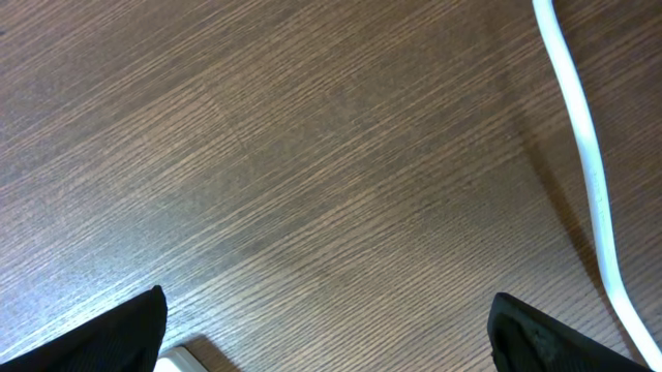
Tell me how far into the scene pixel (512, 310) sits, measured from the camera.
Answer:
8.3 cm
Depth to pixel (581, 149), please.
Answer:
16.7 cm
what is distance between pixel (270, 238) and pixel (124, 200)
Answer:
9.6 cm
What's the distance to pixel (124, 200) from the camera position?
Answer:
20.7 cm
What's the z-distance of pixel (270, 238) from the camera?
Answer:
19.5 cm
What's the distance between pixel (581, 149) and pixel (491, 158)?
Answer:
4.1 cm
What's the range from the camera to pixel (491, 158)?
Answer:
18.6 cm
